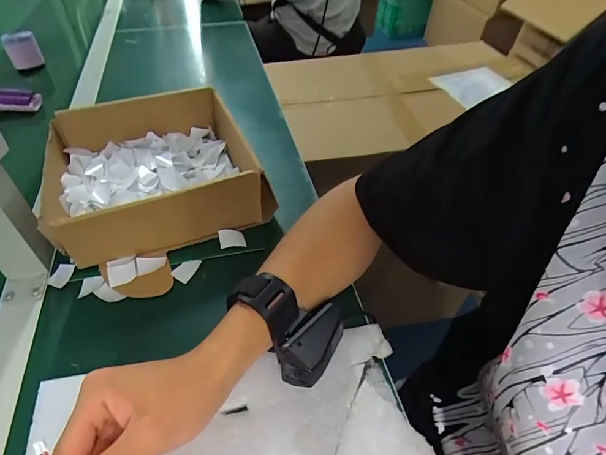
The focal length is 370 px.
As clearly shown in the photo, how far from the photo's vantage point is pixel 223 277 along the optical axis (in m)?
0.373

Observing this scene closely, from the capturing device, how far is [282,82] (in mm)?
938

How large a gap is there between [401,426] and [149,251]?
0.283m

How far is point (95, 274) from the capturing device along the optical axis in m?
0.362

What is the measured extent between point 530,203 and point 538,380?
0.347 ft

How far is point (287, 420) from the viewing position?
10.65 inches

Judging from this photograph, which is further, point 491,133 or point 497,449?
point 497,449

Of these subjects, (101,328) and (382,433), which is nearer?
(382,433)

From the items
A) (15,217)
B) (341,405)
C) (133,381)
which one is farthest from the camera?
(15,217)

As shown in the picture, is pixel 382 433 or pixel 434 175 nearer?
pixel 382 433

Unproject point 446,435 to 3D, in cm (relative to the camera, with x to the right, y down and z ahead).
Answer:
(12.8, 18.7, 33.9)

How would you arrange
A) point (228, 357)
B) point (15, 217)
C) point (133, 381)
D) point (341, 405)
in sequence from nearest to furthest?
point (133, 381) < point (228, 357) < point (341, 405) < point (15, 217)

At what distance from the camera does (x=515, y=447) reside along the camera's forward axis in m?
0.243

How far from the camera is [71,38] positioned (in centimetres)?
155.7

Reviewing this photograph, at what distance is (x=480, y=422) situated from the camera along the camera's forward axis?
0.331 meters

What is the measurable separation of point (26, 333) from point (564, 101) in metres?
0.433

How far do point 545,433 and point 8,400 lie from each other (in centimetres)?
37.8

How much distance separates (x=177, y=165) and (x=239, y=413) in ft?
1.023

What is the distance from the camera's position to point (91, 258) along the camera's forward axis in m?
0.351

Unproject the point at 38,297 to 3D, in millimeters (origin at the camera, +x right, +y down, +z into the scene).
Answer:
(-257, 68, 336)

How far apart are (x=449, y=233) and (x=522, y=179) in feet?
0.215

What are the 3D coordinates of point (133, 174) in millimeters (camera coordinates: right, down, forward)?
(-197, -61, 421)

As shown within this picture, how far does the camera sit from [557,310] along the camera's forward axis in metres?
0.219
